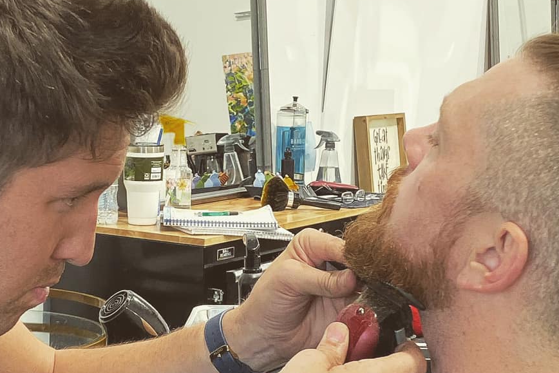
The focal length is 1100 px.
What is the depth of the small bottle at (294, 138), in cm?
386.7
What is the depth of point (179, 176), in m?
3.30
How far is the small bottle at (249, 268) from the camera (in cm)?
290.0
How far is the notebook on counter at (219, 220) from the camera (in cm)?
297.5
